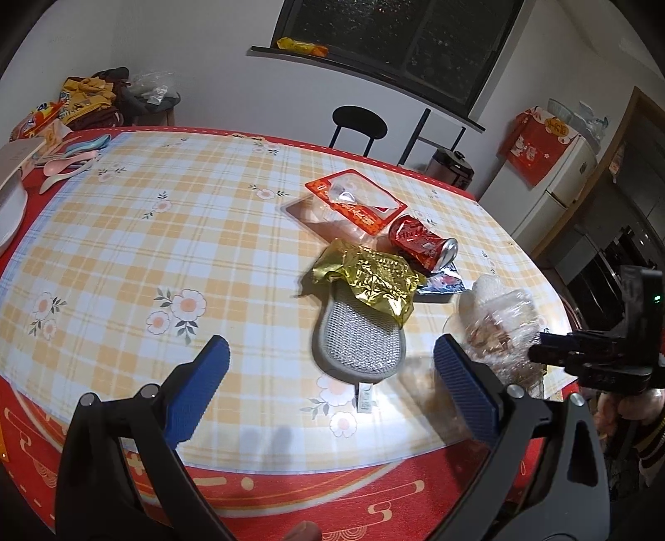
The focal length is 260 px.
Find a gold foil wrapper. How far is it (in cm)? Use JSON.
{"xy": [382, 280], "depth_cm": 28.1}
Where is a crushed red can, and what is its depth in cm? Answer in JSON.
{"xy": [407, 233], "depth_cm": 37.1}
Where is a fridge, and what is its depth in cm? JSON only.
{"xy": [527, 211], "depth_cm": 137.7}
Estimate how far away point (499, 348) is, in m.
0.210
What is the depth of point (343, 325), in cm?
26.1
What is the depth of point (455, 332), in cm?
32.4
